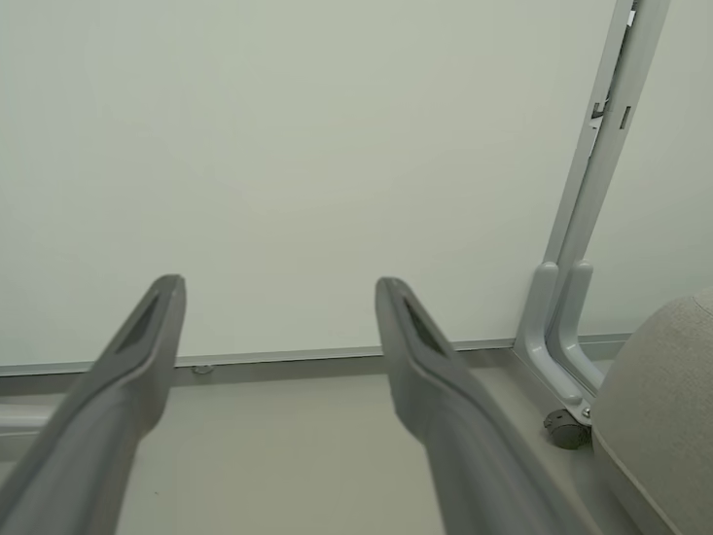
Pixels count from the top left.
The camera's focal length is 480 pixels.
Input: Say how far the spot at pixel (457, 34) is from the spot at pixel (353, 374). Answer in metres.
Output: 0.581 m
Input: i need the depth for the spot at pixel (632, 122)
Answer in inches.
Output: 31.5 in
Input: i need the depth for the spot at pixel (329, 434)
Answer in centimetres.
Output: 76.6 cm
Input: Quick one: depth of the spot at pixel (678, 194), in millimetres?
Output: 887 mm
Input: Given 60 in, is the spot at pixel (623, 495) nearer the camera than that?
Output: Yes
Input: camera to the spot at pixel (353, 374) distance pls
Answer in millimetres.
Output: 907 mm
